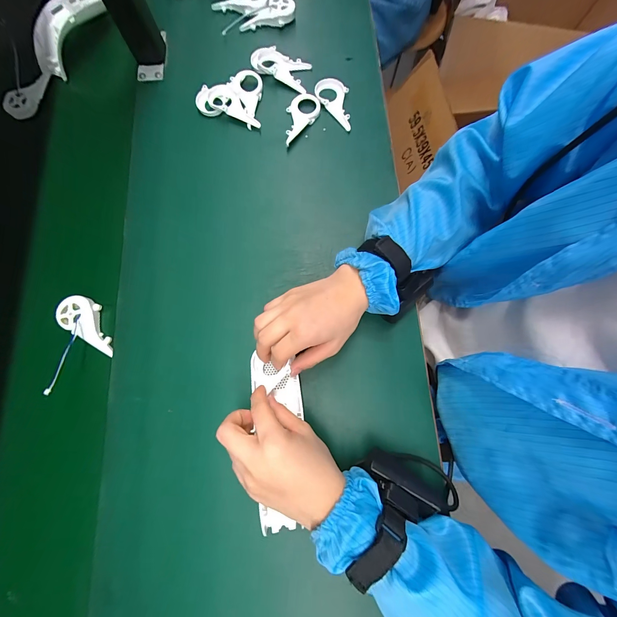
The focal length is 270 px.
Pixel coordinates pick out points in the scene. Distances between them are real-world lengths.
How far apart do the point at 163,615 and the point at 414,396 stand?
366 mm

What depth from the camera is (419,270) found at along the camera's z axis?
317 mm

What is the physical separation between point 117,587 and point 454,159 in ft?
1.94

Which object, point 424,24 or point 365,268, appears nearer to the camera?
point 365,268

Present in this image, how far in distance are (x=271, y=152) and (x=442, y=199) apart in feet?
0.84

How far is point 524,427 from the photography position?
20.8cm

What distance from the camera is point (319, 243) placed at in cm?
37.0

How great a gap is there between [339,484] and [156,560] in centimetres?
25.2

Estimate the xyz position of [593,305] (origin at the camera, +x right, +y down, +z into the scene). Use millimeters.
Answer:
(207, -2, 197)

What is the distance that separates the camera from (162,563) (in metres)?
0.31

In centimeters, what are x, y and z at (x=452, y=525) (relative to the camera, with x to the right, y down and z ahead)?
(12.8, 19.4, 24.2)

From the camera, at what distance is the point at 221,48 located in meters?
0.47

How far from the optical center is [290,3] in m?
0.44

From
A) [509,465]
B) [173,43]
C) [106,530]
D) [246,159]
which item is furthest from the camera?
[173,43]

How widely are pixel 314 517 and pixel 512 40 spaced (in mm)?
1367

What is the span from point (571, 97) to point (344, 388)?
332mm

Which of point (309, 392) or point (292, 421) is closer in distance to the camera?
point (292, 421)

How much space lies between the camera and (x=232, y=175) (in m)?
0.40

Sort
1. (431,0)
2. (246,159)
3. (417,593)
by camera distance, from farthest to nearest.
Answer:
1. (431,0)
2. (246,159)
3. (417,593)

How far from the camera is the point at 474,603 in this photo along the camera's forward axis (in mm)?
191

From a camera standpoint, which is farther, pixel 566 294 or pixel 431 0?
pixel 431 0

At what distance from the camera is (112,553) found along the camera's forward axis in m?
0.31

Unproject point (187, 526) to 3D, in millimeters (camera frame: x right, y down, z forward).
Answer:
(-144, 260, 323)
